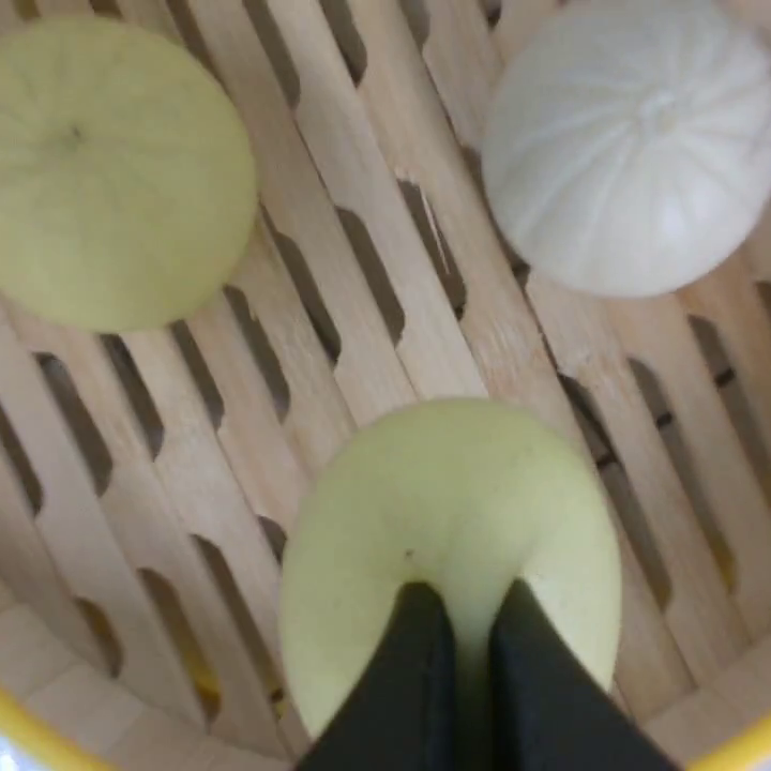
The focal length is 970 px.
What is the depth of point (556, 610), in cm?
11.7
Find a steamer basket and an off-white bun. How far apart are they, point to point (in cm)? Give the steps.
Steamer basket: pixel (57, 472), depth ≈ 20.6 cm
Off-white bun: pixel (452, 504), depth ≈ 11.7 cm
Difference across the image ≈ 8.1 cm
Depth difference = 20.6 - 11.7 = 8.9 cm
Total distance = sqrt(difference across the image^2 + depth difference^2) = sqrt(8.1^2 + 8.9^2) = 12.0 cm
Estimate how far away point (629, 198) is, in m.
0.157
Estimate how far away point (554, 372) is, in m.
0.203
